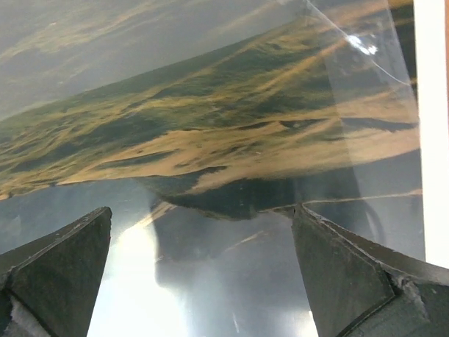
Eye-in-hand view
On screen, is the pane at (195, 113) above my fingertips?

Yes.

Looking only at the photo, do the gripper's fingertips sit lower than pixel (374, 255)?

No.

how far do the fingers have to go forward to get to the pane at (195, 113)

2.4 inches.

